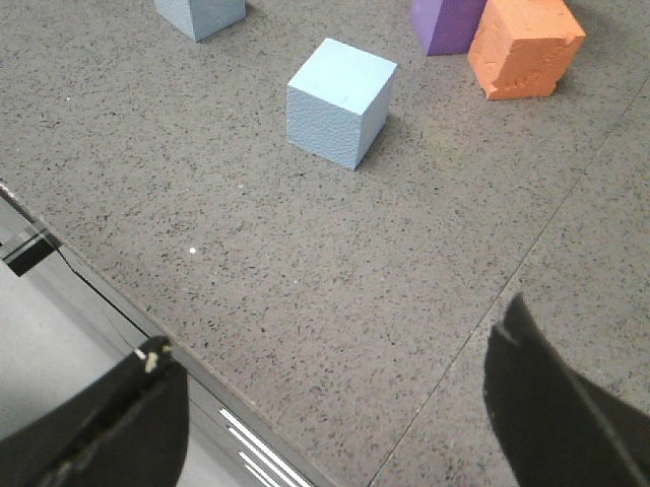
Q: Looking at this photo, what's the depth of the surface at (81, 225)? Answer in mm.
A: Approximately 346 millimetres.
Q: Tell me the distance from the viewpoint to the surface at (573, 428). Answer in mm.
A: Approximately 78 millimetres.
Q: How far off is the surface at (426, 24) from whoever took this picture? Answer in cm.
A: Approximately 45.9 centimetres.
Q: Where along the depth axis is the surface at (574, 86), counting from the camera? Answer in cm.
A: Approximately 45.7 centimetres.
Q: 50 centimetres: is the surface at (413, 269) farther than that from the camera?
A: No.
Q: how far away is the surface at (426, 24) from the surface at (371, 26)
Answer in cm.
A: Approximately 5.7 centimetres.
